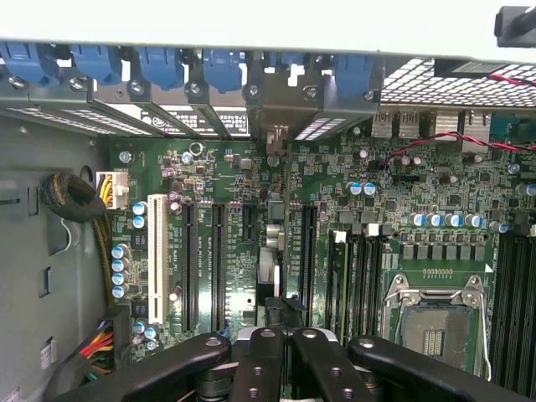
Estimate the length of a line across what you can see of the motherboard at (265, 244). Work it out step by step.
Physical size: about 27.4 cm
Opposite edges: (113, 238), (498, 255)
Apparent size = sqrt((498 - 113)^2 + (255 - 238)^2) = 385 px
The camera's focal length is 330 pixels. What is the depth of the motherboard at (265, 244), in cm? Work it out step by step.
Depth = focal length * physical size / apparent size = 330 * 27.4 / 385 = 23.5 cm
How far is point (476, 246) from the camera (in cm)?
23.5
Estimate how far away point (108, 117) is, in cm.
14.9
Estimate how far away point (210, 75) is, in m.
0.105
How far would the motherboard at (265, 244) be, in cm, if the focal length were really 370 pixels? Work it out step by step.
Depth = focal length * physical size / apparent size = 370 * 27.4 / 385 = 26.3 cm
